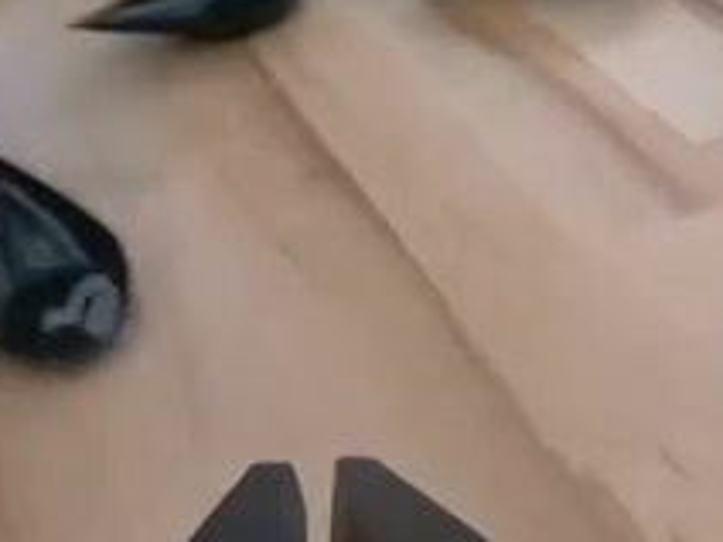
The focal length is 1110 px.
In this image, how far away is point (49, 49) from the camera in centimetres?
44.3

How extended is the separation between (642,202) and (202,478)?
150 millimetres

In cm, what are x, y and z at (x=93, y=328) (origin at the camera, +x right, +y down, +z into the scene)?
(-7.5, 1.6, 30.3)

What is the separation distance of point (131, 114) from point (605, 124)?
16.3 cm

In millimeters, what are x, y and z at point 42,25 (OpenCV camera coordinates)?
(-135, -103, 458)

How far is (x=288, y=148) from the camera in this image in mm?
369

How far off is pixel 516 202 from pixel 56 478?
155mm

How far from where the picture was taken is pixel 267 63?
0.413 m

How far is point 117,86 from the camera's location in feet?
1.358

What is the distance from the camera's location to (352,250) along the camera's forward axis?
326 mm

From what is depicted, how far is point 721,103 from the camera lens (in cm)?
36.1

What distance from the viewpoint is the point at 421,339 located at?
29.6cm

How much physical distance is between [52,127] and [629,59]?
0.201 meters

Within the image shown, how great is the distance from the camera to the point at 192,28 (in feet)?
1.391

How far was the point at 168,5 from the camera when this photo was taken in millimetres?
420

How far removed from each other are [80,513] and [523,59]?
0.222 m

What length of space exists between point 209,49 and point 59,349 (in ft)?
0.544

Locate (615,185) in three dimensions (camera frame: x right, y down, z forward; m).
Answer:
(0.072, -0.024, 0.336)
